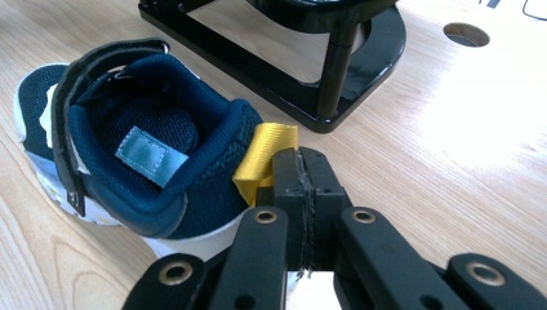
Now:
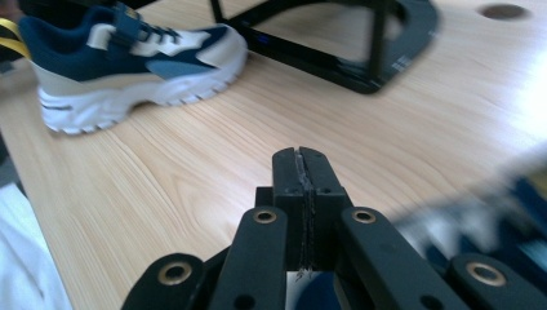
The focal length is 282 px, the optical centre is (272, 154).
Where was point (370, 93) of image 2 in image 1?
[318, 128]
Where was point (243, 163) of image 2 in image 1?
hidden
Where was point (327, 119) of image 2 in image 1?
hidden
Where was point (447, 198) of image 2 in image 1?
hidden
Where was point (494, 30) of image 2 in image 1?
[453, 56]
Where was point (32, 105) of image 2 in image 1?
out of view
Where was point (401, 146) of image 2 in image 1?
hidden
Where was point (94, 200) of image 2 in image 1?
out of view
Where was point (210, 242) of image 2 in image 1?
out of view
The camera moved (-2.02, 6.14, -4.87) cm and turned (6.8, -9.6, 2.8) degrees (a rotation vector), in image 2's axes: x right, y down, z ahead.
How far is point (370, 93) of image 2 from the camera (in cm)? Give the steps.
Match in image 1: (318, 128)
Lens distortion: small
With the camera's turn undone = (318, 128) rotated by (-6.8, 9.6, -2.8) degrees = (367, 158)
Parallax in y = 158 − 93 = 65 px
Pixels from centre = 158 − 154 = 4 px
Depth = (focal length × move down − pixels from centre × move ahead) ÷ parallax = (282 × 6.14 − 4 × (-4.87)) ÷ 65 = (1731.48 − (-19.48)) ÷ 65 = 1750.96 ÷ 65 = 26.9 cm
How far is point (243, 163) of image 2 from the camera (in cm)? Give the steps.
Match in image 1: hidden, so can't triangulate
Estimated depth ≈ 23.5 cm
